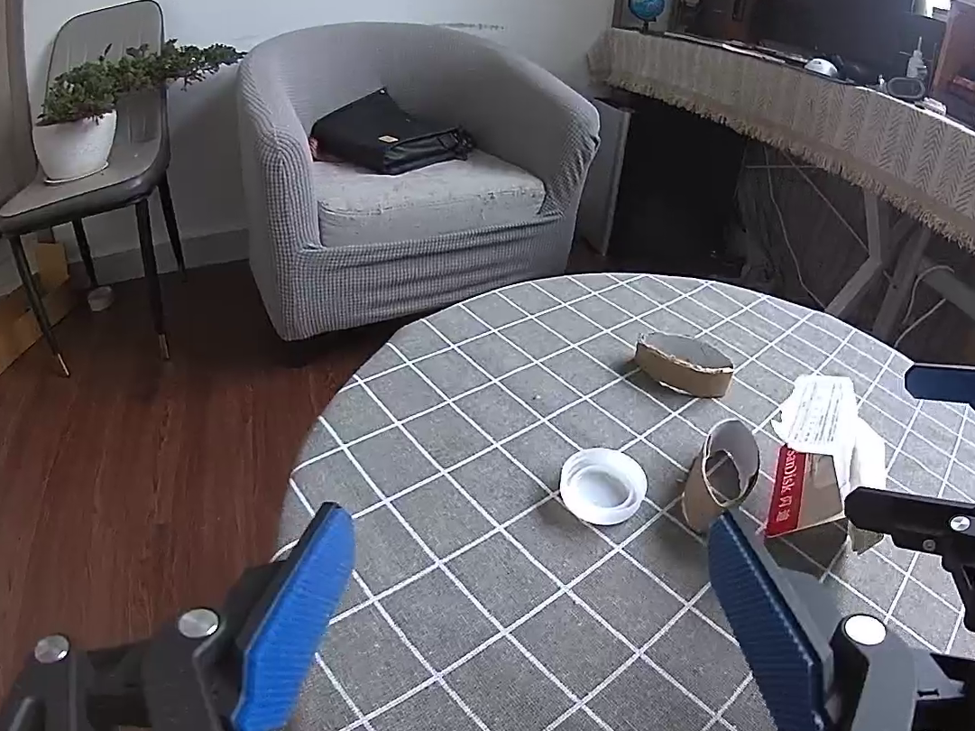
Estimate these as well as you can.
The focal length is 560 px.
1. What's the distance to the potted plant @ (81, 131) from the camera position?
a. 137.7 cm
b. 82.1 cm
b. 82.1 cm
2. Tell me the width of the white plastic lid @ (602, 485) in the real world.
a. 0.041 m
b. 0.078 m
a. 0.041 m
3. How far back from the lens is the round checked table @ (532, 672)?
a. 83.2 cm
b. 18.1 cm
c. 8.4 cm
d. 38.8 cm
b. 18.1 cm
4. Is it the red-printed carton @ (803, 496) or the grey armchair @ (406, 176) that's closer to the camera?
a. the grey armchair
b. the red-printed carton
b. the red-printed carton
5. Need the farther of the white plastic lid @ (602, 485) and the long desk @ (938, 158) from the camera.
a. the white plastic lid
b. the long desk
b. the long desk
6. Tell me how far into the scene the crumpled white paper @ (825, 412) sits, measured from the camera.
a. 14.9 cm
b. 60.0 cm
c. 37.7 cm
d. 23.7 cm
d. 23.7 cm
